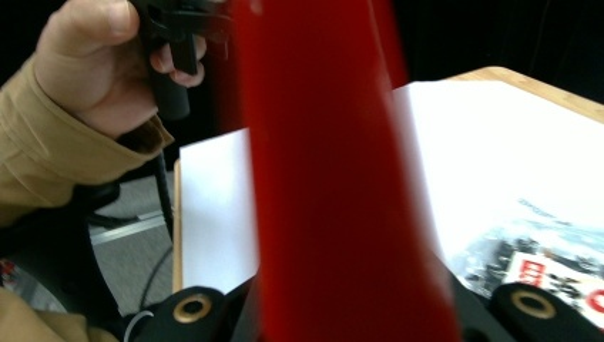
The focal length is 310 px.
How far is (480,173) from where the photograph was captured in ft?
1.10

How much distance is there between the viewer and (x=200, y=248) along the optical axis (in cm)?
31.2

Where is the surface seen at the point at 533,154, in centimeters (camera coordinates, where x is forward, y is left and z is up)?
(34.6, -26.1, 1.8)

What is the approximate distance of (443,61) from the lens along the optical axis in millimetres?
1352

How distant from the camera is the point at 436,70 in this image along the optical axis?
1.37 meters

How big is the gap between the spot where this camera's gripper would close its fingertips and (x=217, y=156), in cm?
34.6

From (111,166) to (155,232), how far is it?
114.3cm

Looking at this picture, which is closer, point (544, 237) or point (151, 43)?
point (151, 43)

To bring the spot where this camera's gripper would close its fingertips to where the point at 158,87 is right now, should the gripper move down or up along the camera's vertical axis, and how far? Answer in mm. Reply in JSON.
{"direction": "up", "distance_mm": 68}

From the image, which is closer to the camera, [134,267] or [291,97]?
[291,97]

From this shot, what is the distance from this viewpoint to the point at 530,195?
0.989 ft

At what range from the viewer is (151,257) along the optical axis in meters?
1.19

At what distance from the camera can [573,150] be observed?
13.50 inches

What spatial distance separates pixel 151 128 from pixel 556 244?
1.156 ft

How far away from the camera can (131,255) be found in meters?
1.21

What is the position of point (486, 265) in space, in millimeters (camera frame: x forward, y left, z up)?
(234, -141, -72)

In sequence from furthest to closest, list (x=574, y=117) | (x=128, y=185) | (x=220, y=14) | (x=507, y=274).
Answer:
(x=128, y=185), (x=574, y=117), (x=507, y=274), (x=220, y=14)

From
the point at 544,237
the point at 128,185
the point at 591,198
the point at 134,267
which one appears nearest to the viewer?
the point at 544,237

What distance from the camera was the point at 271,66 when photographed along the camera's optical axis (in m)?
0.06

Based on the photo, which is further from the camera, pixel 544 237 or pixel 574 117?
pixel 574 117

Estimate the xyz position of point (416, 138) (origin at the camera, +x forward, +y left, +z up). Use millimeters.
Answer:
(398, -148, 41)

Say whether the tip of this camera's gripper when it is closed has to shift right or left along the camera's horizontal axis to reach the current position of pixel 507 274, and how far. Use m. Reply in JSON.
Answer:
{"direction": "right", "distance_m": 0.141}

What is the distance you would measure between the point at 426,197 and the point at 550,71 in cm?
138.9

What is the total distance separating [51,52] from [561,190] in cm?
43.4

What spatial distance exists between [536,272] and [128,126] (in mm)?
325

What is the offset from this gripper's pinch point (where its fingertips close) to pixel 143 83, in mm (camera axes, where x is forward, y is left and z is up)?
(124, 130, 74)

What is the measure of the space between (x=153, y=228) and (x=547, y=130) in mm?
1346
